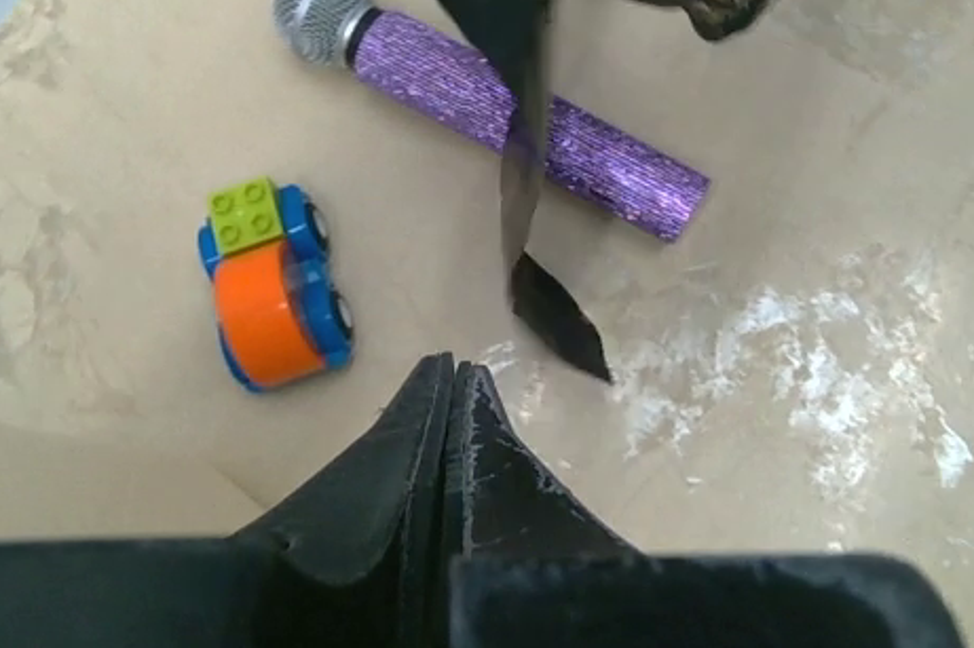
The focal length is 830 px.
If the orange-and-blue toy car is the target, which direction of camera turn would worsen the aim, left or right?
a: left
b: right
b
Where would you grab the purple glittery microphone, its left or right side, to pull it out toward the nearest side edge of the image?
a: right
b: left
b
